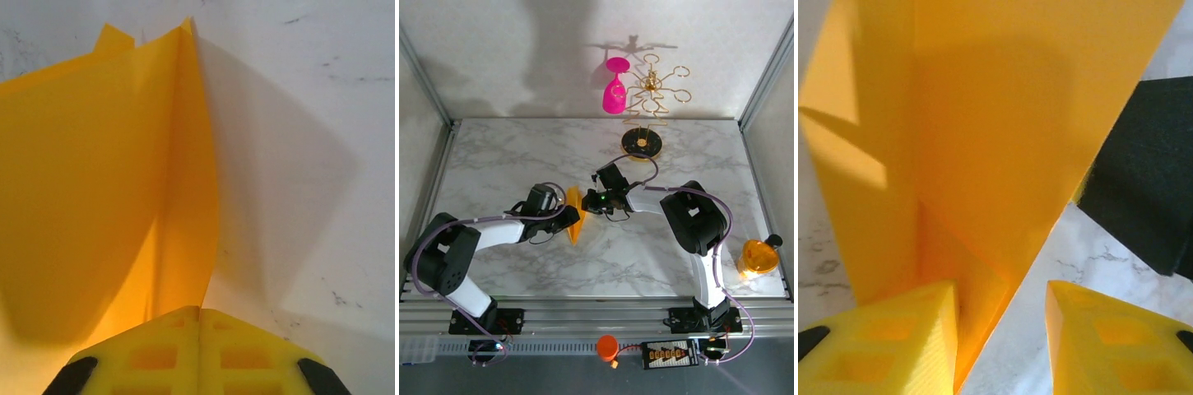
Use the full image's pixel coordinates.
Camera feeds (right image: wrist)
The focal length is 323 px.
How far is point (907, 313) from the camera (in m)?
0.070
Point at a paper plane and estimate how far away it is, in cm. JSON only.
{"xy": [984, 123], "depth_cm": 9.3}
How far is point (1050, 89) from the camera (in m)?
0.084
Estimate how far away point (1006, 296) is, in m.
0.101
